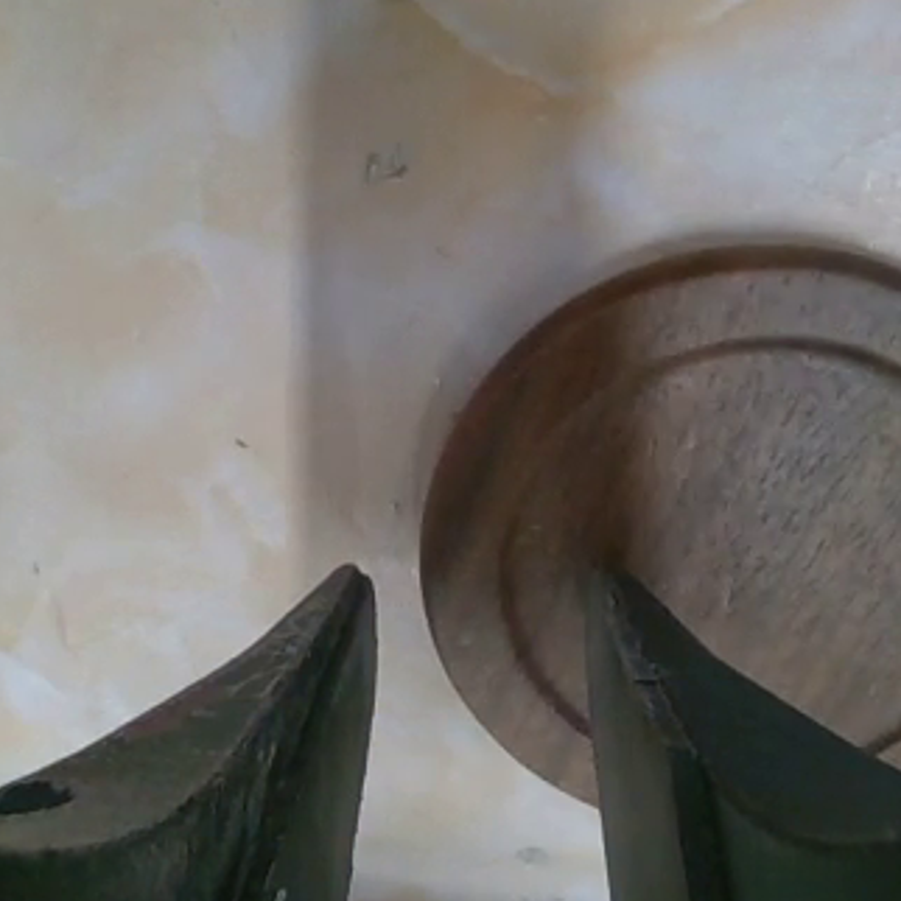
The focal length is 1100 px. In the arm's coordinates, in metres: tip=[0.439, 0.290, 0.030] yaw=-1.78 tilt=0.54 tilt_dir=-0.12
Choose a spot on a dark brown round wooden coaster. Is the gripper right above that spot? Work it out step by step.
Dark brown round wooden coaster: pixel (793, 435)
Going straight down, the gripper lands at: (483, 580)
Offset right in the picture: about 0.040 m
Offset up in the picture: about 0.023 m
Picture right, in the arm's axes = (cos(yaw), sin(yaw)) = (cos(-1.78), sin(-1.78)) = (-0.208, -0.978)
Picture up, in the arm's axes = (-sin(yaw), cos(yaw)) = (0.978, -0.208)
Move = offset right * picture right + offset up * picture up = 0.040 * (-0.208, -0.978) + 0.023 * (0.978, -0.208) = (0.014, -0.044) m
Goal = tip + move = (0.439, 0.290) + (0.014, -0.044) = (0.453, 0.246) m
Distance to move = sqrt(0.014^2 + (-0.044)^2) = 0.046 m
Lined up (within 0.02 m)? 0.046 >= 0.02, so no
